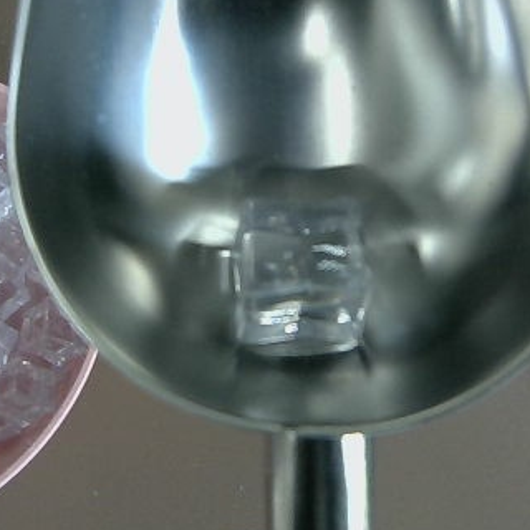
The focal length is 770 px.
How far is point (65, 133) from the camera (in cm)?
14.1
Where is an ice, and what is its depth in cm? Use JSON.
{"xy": [302, 274], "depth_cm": 13.6}
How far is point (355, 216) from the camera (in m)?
0.144
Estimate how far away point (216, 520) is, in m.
0.374
